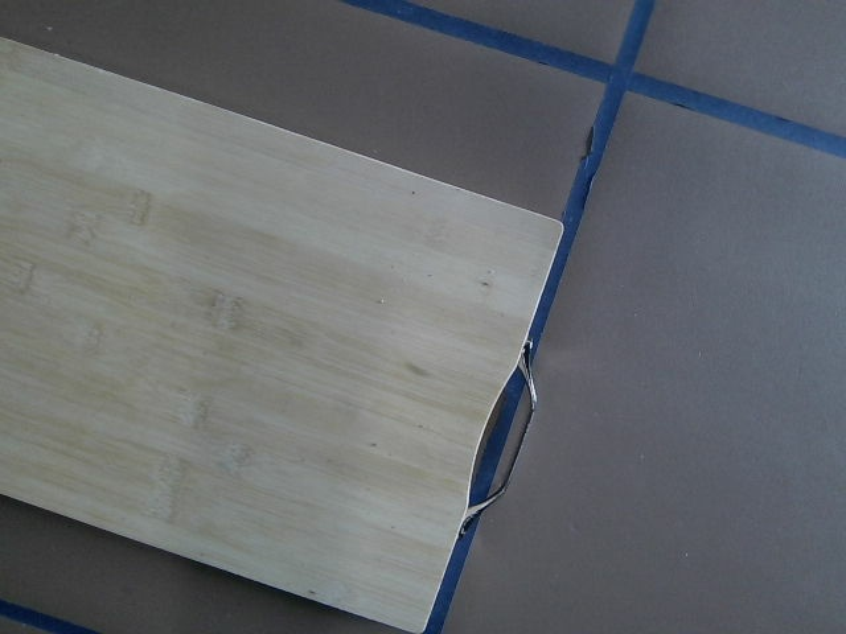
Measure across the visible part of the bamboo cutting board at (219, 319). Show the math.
True span ≈ 24.0 cm
Opposite edges: (145, 542), (282, 131)
Span in the image = √((282 - 145)² + (542 - 131)²) = 433 px
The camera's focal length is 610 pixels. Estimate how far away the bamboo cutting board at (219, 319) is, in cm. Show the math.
Depth = focal length × true span / span in the image = 610 × 24.0 / 433 = 33.8 cm
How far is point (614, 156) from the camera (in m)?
0.334
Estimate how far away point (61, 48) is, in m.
0.340
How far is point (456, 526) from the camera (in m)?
0.337
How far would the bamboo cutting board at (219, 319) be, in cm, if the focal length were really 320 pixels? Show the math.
Depth = focal length × true span / span in the image = 320 × 24.0 / 433 = 17.7 cm
